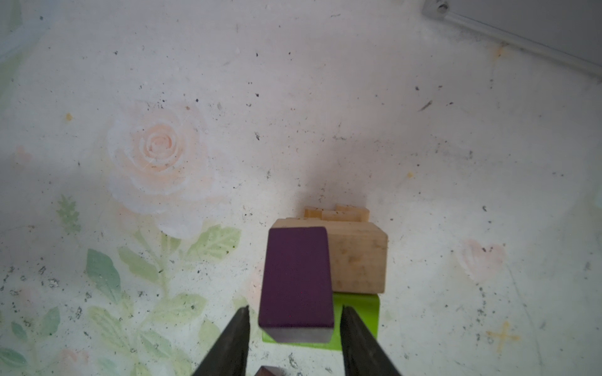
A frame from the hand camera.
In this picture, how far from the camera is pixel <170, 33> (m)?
0.172
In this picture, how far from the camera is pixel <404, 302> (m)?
0.180
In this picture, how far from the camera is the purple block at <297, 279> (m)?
0.090
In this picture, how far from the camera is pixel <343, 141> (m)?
0.170
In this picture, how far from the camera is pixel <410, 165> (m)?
0.167
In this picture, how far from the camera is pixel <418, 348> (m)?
0.183
